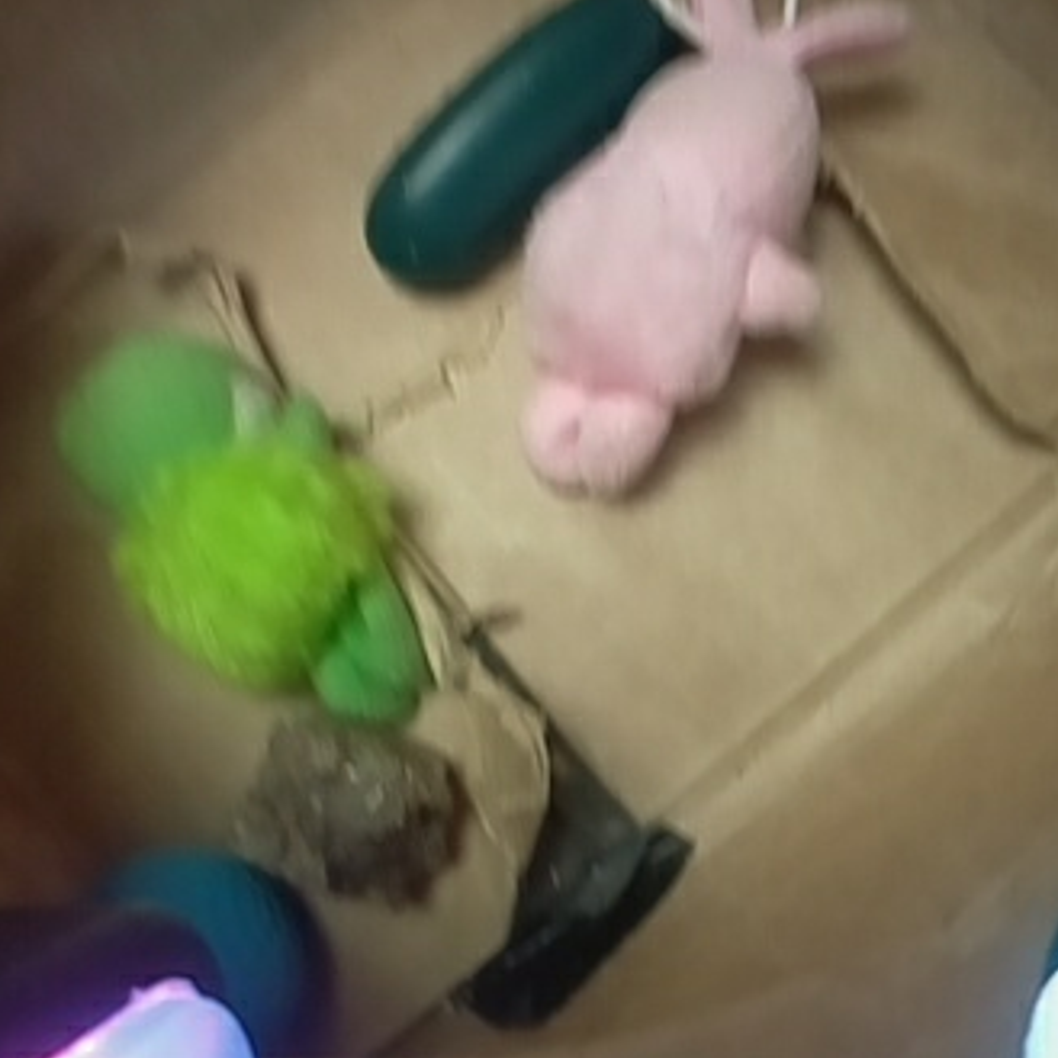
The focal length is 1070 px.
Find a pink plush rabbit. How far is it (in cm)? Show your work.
Position in the image: (667, 236)
Opposite edges: (582, 491), (777, 25)
Apparent size = √((777 - 582)² + (491 - 25)²) = 505 px
Real size ≈ 8.8 cm
Depth = focal length × real size / apparent size = 1070 × 8.8 / 505 = 18.6 cm
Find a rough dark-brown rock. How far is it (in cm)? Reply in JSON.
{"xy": [358, 799], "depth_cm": 17.5}
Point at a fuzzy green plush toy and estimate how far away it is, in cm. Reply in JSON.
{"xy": [249, 545], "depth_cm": 16.8}
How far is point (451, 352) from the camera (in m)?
0.207
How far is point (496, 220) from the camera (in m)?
0.196
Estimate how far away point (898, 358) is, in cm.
20.7
